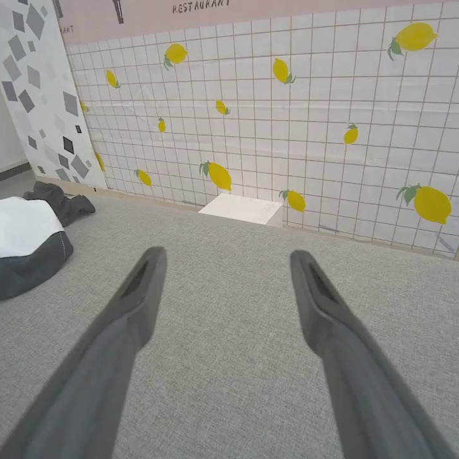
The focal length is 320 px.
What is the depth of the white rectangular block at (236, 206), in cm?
101.7
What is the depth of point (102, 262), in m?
0.371
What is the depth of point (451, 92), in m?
0.622
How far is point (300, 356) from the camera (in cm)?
23.5
